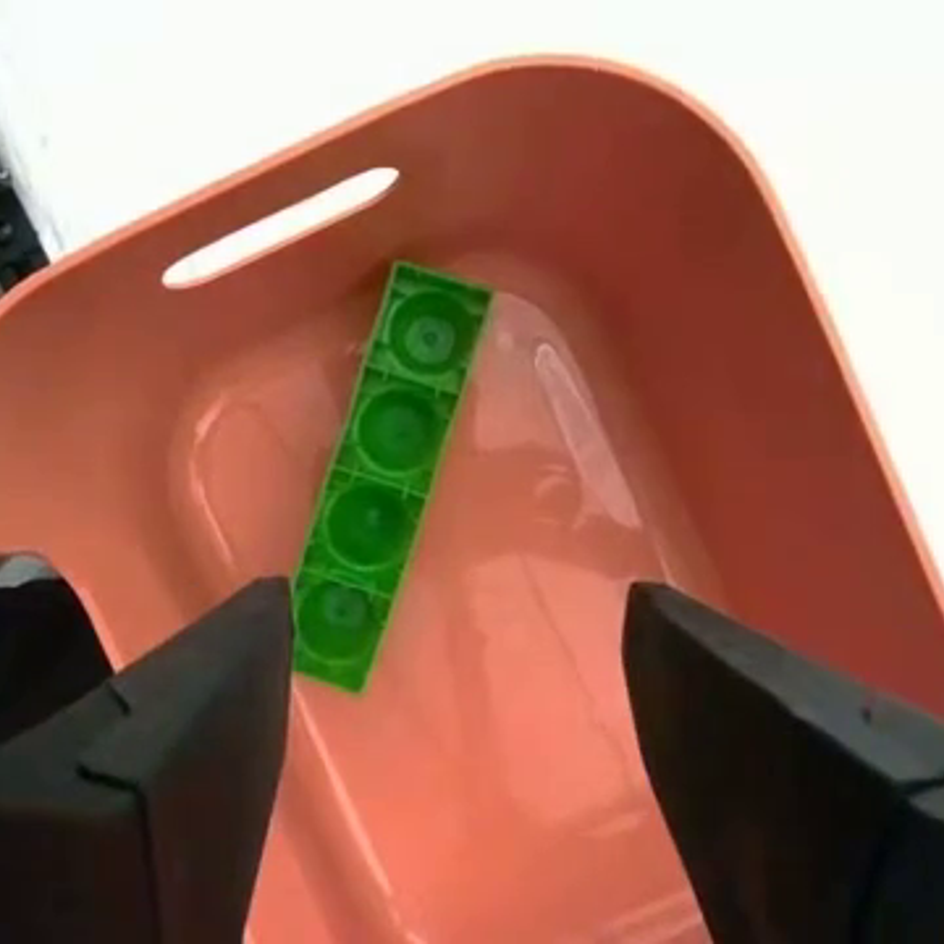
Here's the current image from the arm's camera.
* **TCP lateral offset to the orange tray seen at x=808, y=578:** right: 101 millimetres
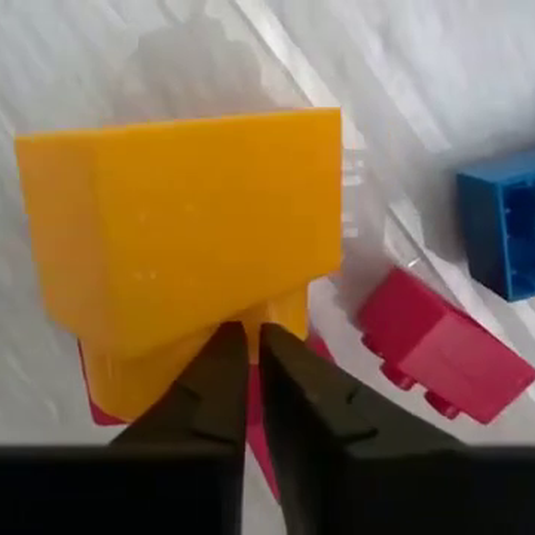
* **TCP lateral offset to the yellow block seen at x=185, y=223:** left: 13 millimetres
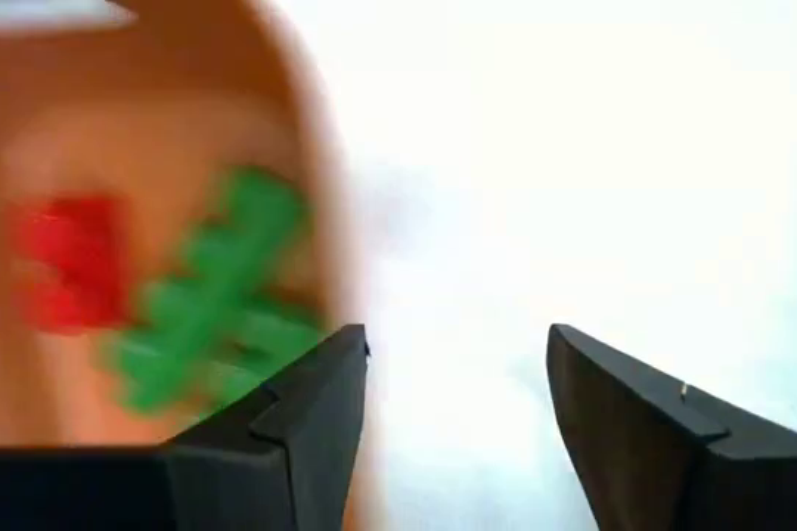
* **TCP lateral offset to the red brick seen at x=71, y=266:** left: 171 millimetres
